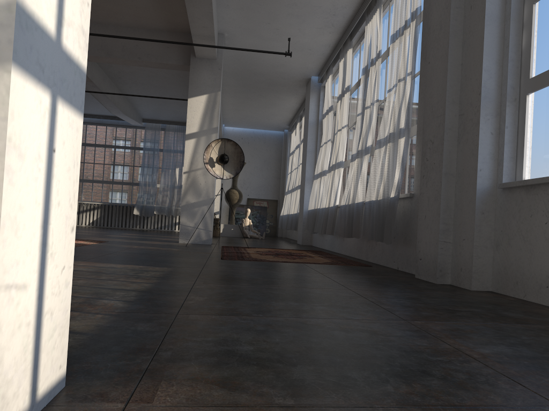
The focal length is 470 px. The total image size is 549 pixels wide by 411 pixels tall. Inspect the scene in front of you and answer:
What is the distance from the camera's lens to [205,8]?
677 cm

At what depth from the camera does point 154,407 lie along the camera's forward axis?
1092mm

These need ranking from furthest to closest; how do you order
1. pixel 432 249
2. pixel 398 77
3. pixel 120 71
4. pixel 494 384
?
pixel 120 71, pixel 398 77, pixel 432 249, pixel 494 384

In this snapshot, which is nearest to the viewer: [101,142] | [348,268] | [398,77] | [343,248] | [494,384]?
[494,384]

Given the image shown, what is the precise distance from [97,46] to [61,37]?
8.78m

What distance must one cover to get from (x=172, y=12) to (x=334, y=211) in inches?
173

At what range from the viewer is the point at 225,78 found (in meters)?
11.7

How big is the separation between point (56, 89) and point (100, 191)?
1733 cm

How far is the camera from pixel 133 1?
7783 mm

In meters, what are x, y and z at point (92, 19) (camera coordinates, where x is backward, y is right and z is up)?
(-8.60, -3.67, 3.56)

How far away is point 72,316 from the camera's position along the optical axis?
6.61ft

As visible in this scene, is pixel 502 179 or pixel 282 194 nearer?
pixel 502 179

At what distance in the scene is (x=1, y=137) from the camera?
81 cm

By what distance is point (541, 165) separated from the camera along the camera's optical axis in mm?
3483

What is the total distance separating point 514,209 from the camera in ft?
11.8

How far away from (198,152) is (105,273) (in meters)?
5.52

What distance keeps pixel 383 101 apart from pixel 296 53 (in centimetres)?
365

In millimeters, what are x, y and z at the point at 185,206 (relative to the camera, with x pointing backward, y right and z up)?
(-8776, -2024, 167)

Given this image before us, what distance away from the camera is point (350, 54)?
331 inches

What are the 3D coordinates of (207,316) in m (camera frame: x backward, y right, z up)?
(-2.17, -0.40, -0.46)

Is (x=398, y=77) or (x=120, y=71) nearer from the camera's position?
(x=398, y=77)

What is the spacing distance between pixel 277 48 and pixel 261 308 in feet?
26.3
